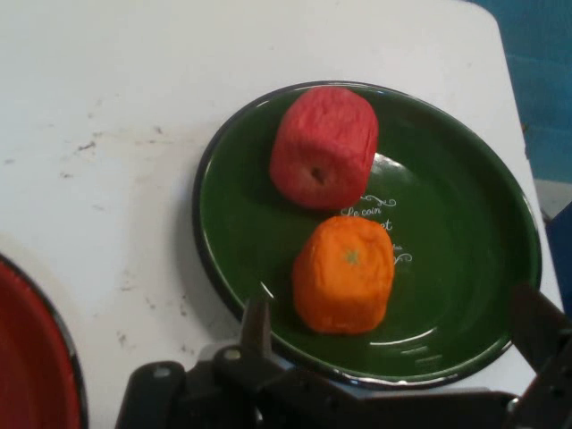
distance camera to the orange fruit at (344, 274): 29.1cm.
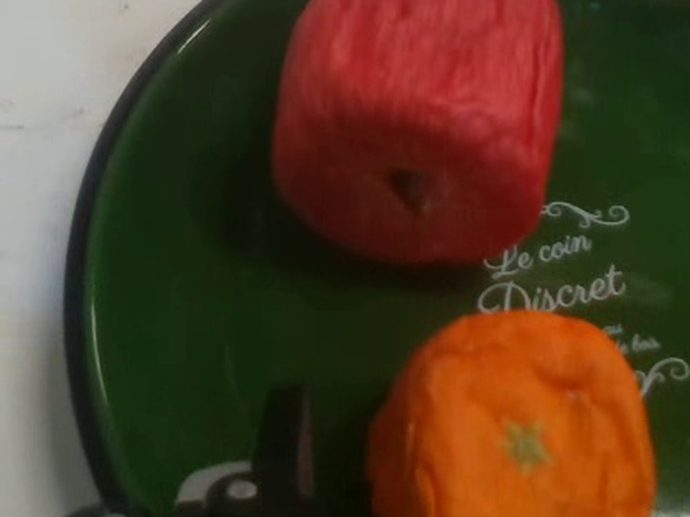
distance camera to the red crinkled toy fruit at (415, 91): 20.6cm.
